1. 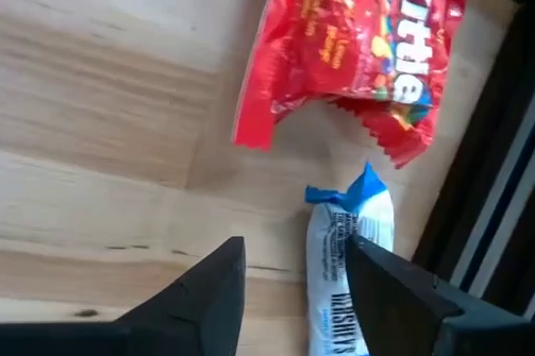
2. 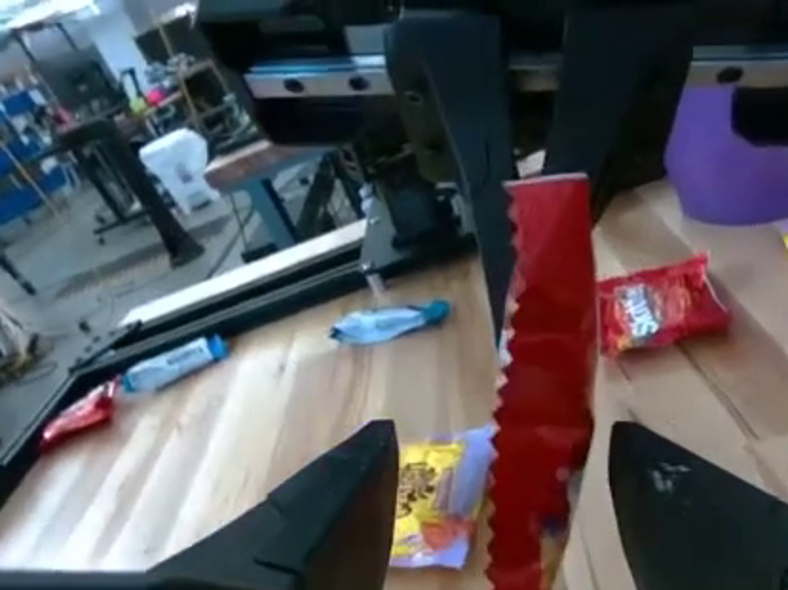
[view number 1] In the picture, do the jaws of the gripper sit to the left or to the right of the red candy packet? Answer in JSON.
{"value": "left"}
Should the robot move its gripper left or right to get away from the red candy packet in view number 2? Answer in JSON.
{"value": "left"}
